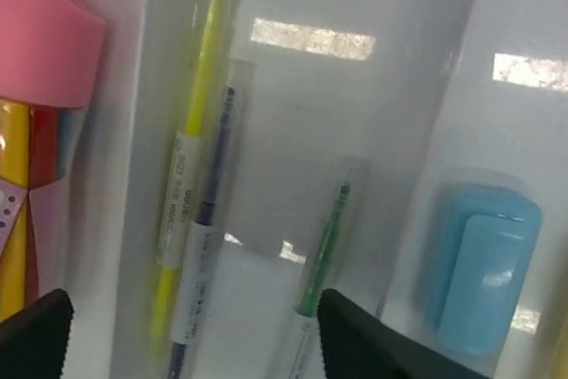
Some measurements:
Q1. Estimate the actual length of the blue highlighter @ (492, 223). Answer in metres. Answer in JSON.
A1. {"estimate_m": 0.048}

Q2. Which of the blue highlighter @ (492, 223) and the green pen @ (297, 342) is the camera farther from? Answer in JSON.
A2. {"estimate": "green pen"}

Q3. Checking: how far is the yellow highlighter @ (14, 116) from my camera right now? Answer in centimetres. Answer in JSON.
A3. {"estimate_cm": 15.6}

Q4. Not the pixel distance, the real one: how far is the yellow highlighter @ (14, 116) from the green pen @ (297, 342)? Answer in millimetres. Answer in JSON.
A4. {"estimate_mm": 119}

